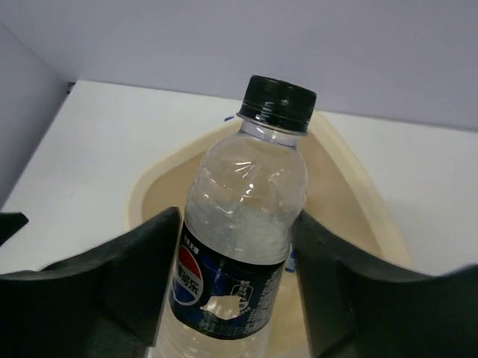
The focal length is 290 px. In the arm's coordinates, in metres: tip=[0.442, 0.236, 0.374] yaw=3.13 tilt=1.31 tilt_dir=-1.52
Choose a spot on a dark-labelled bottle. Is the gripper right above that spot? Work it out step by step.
Dark-labelled bottle: pixel (246, 209)
Spot straight below the gripper: (234, 214)
Error right in the image ≈ 0.012 m
Error up in the image ≈ -0.007 m
Image right, in the arm's axes = (cos(yaw), sin(yaw)) = (cos(3.13), sin(3.13)) = (-1.000, 0.012)
Image up, in the arm's axes = (-sin(yaw), cos(yaw)) = (-0.012, -1.000)
Move = error right × image right + error up × image up = 0.012 × (-1.000, 0.012) + (-0.007) × (-0.012, -1.000) = (-0.012, 0.007) m
Target = tip + move = (0.442, 0.236) + (-0.012, 0.007) = (0.430, 0.243) m
Distance to move = √((-0.012)² + 0.007²) = 0.014 m
Lined up (within 0.02 m)? 0.014 < 0.02, so yes
